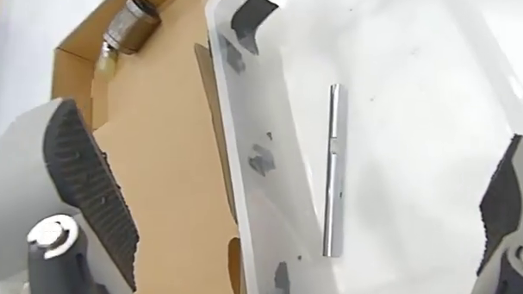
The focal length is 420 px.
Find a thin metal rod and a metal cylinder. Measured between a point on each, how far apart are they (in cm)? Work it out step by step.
Thin metal rod: pixel (337, 168), depth ≈ 35.3 cm
Metal cylinder: pixel (130, 29), depth ≈ 58.0 cm
Offset in the image plane ≈ 31.3 cm
Depth offset = 58.0 - 35.3 = 22.7 cm
Straight-line distance = √(offset in the image plane² + depth offset²) = √(31.3² + 22.7²) = 38.7 cm
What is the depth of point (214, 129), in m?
0.382
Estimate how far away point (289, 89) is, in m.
0.419
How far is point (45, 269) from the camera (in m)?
0.075
